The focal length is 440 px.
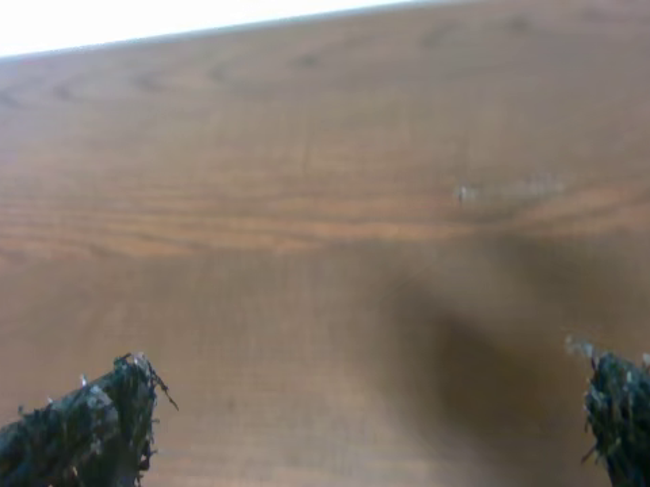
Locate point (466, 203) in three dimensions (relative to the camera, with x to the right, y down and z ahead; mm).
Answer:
(109, -31, 329)

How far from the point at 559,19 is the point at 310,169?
30.6 centimetres

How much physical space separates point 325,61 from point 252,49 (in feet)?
0.327

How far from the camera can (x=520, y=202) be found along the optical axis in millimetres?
319

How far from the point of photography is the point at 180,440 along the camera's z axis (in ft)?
0.914

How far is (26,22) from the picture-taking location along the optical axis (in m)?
0.593

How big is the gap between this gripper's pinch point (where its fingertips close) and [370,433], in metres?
0.178

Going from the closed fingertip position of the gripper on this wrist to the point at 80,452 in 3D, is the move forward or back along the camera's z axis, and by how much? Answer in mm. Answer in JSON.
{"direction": "back", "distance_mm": 17}

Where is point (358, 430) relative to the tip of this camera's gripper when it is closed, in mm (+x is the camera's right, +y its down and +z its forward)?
(12, 76, 162)

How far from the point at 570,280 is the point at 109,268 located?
1.150 feet

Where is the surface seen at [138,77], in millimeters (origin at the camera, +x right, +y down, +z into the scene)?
(-218, -195, 532)

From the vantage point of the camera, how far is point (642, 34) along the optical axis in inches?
15.41

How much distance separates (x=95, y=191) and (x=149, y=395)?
0.386 m

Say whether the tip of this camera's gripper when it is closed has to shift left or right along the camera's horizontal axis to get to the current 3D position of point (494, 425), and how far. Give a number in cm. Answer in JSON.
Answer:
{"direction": "right", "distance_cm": 8.9}

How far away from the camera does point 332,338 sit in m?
0.293

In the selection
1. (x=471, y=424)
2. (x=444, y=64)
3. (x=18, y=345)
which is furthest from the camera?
(x=444, y=64)

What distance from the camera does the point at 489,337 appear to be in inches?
10.57

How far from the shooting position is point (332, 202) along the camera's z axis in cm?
36.0

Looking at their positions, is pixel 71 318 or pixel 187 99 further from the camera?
pixel 187 99

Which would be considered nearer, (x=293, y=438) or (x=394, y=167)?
(x=293, y=438)

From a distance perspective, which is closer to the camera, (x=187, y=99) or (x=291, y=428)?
(x=291, y=428)

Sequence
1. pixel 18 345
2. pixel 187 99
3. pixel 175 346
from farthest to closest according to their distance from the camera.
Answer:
pixel 187 99
pixel 18 345
pixel 175 346

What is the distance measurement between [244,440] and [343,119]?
283 mm

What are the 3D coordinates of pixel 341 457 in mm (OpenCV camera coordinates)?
(10, 123, 251)

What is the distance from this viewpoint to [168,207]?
0.397m

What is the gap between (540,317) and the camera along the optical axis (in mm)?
268

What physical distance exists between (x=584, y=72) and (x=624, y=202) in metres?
0.152
